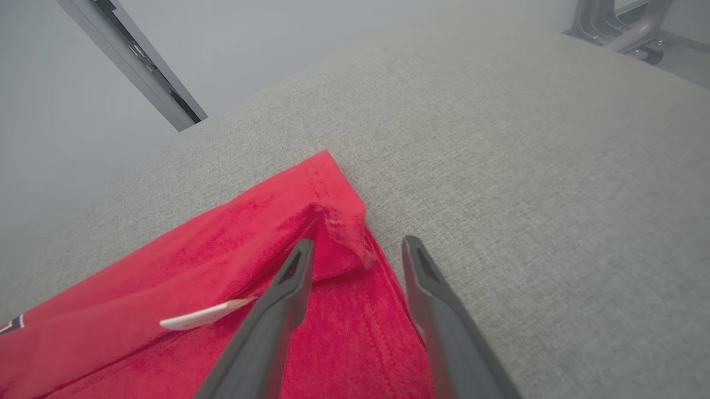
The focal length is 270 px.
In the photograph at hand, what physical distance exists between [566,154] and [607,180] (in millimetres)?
22

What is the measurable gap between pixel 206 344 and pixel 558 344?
143 millimetres

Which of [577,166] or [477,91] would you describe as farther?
[477,91]

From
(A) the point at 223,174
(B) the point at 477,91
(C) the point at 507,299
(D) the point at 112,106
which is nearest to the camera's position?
(C) the point at 507,299

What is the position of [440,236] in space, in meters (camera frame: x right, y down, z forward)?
(0.040, 0.007, 0.126)

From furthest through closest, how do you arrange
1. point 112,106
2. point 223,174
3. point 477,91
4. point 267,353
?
point 112,106 > point 223,174 > point 477,91 > point 267,353

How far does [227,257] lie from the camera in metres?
0.148

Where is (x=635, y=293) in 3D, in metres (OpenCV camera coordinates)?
(0.098, 0.025, 0.091)

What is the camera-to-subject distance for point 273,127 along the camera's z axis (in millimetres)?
227

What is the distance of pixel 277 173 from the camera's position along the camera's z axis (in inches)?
7.35

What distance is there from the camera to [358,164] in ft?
0.562

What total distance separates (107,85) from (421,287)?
65.3cm

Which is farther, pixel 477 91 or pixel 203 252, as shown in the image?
pixel 477 91

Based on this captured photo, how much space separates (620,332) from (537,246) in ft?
0.125

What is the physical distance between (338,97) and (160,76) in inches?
18.28

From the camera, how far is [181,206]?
195mm

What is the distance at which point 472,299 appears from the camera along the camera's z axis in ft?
0.352

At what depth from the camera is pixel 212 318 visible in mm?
129

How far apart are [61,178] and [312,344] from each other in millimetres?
738

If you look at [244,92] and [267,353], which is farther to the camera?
[244,92]

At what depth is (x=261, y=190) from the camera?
175mm

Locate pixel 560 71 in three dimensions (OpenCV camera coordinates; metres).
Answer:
(0.135, -0.098, 0.174)

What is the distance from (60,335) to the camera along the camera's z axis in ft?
0.460
